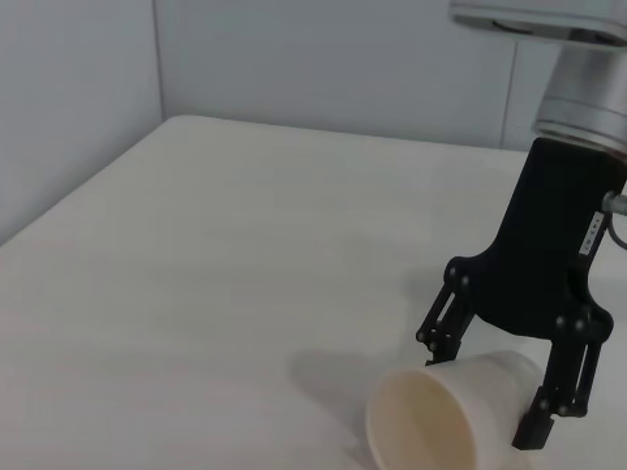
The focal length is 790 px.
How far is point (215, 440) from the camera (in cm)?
44.0
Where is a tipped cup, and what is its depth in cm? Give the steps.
Pixel: (438, 434)
Endpoints: (410, 367), (503, 465)
Span in the image = √((503 - 410)² + (465 - 367)²) = 135 px
Physical span ≈ 6.6 cm
Depth = focal length × physical span / span in the image = 790 × 6.6 / 135 = 38.6 cm
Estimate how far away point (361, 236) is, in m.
0.675
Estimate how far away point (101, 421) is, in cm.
45.0
